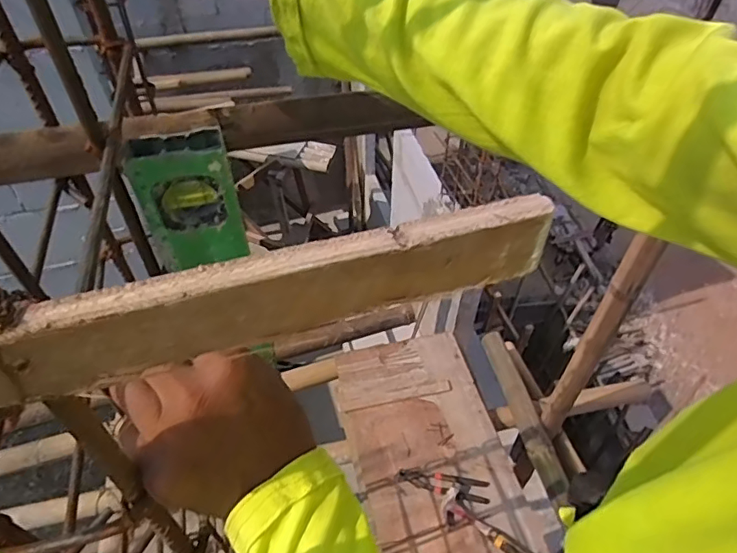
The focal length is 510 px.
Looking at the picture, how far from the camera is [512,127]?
28.3 cm

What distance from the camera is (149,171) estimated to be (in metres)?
0.298

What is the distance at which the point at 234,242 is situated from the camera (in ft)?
1.138

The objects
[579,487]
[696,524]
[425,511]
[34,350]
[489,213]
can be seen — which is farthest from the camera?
[425,511]

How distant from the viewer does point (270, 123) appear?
18.23 inches

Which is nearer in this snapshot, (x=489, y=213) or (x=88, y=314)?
(x=88, y=314)

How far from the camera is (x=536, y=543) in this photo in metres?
1.262

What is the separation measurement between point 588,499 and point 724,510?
219 millimetres

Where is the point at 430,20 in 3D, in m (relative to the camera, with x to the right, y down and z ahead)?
(0.034, -0.142, 0.283)

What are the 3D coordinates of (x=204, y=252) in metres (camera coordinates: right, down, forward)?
(-0.112, -0.016, 0.348)

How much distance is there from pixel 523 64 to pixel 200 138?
196mm

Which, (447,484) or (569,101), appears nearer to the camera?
(569,101)

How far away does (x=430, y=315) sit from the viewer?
2.886 metres

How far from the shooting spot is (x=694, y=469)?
26.9 cm

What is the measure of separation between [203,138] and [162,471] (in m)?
0.195

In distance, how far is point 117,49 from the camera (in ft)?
1.289

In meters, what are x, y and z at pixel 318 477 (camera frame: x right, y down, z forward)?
(-0.027, 0.109, 0.278)

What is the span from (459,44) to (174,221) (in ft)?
0.670

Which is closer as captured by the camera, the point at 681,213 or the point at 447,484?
the point at 681,213

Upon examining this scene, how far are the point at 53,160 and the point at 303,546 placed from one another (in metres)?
0.365

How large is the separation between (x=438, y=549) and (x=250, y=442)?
3.783 ft

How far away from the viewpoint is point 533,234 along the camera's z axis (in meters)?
0.200

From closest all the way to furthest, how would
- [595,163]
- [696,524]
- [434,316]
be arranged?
[696,524] < [595,163] < [434,316]
